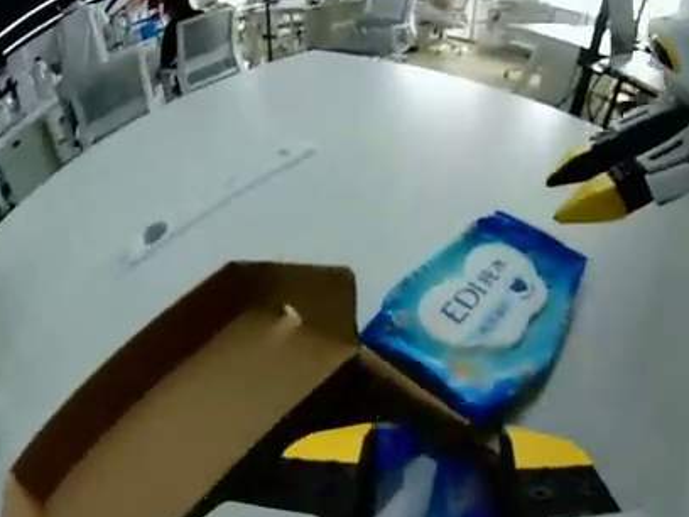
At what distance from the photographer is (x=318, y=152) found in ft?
1.62

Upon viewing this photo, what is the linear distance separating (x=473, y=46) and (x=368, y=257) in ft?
14.60

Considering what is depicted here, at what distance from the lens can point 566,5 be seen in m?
2.60

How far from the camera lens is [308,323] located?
0.699ft

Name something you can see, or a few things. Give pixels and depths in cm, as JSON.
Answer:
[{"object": "blue wipes pack", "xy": [475, 310], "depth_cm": 23.7}, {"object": "brown cardboard shoe box", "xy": [168, 414], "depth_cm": 20.0}, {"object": "white worktop", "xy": [387, 176], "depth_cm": 43.1}]

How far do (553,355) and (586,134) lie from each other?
19.90 inches

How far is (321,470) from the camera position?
7.8 centimetres

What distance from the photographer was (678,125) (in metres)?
0.15

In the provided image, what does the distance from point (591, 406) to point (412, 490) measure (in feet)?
0.53

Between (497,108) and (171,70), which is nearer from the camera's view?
(497,108)

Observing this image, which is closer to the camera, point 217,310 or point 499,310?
point 499,310

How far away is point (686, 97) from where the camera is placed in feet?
0.41

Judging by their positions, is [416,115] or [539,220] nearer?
[539,220]

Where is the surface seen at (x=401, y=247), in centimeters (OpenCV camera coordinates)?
(5.4, -1.0, 34.1)

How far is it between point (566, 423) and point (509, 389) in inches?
2.53

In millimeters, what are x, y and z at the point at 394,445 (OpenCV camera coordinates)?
(21, 96, 165)

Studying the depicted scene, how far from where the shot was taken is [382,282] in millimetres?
313

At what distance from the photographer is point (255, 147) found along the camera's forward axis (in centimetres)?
52.9
